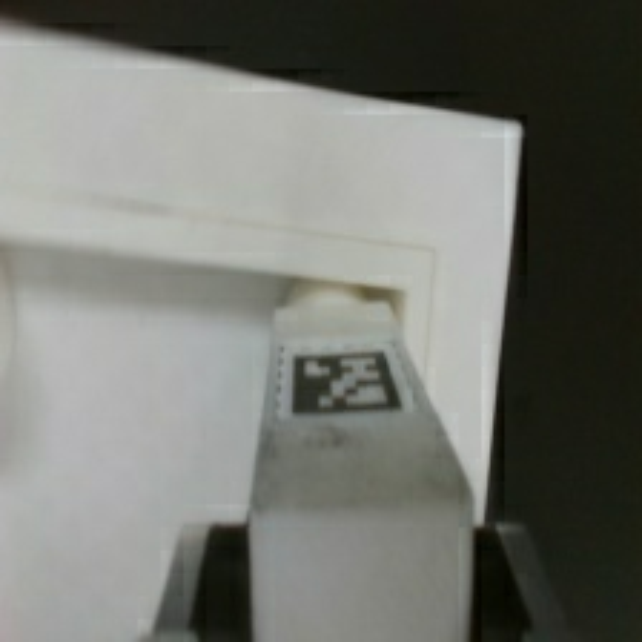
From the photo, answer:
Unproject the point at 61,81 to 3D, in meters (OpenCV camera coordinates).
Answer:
(-0.068, -0.034, 0.117)

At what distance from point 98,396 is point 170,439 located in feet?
0.079

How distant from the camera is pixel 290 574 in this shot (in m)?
0.063

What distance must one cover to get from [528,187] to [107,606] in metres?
0.165

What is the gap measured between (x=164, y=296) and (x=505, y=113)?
0.372 feet

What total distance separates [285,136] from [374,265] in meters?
0.031

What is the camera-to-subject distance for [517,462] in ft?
0.542

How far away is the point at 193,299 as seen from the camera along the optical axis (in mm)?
145

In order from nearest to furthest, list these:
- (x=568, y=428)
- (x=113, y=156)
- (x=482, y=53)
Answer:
(x=113, y=156)
(x=482, y=53)
(x=568, y=428)

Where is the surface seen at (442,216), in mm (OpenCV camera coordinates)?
(29, -14, 113)

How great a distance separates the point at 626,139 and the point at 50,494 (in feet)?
0.655

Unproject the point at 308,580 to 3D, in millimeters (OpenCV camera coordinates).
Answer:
(-2, 21, 63)

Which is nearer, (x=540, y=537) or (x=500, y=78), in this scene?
(x=500, y=78)

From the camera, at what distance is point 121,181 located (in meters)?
0.122

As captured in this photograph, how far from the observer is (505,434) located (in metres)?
0.163

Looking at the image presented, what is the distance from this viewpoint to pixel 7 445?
14.1cm

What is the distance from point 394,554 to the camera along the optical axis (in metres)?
0.063

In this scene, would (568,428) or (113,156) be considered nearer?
(113,156)

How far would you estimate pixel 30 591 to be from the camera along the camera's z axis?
142 millimetres

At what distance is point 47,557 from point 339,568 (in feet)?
0.409

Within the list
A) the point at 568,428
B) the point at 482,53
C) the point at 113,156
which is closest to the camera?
the point at 113,156

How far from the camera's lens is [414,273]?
0.113 meters
